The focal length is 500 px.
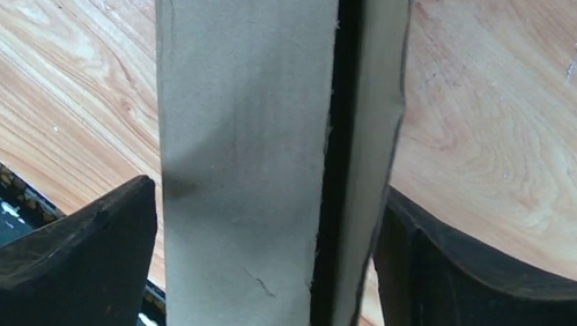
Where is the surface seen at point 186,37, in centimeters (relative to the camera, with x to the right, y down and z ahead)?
(-2.7, -3.3, 12.8)

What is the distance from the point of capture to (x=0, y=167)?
0.876ft

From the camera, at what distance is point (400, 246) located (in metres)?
0.110

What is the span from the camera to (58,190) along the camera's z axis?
0.262 metres

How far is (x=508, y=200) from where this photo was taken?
0.236 m

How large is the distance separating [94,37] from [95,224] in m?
0.150

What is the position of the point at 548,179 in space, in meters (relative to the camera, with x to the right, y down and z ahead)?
(0.119, 0.007, 0.229)

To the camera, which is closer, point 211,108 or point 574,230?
point 211,108

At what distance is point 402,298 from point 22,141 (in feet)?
0.724

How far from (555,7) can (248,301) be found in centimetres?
16.8

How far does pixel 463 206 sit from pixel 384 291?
0.413ft

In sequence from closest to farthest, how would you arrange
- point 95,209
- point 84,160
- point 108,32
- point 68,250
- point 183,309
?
point 68,250
point 95,209
point 183,309
point 108,32
point 84,160

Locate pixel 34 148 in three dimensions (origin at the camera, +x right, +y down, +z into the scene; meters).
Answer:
(-0.132, -0.008, 0.254)

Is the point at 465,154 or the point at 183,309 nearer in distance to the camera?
the point at 183,309

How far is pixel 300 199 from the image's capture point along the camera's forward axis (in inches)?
5.49

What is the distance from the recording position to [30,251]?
9.0cm

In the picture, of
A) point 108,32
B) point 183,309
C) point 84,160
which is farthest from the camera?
point 84,160

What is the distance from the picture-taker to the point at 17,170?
26.0cm

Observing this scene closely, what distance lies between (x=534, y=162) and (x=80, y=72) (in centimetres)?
21.7

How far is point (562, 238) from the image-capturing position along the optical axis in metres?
0.240

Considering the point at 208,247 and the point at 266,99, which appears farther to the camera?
the point at 208,247

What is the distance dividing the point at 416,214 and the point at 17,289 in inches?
3.15

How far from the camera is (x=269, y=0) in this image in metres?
0.121
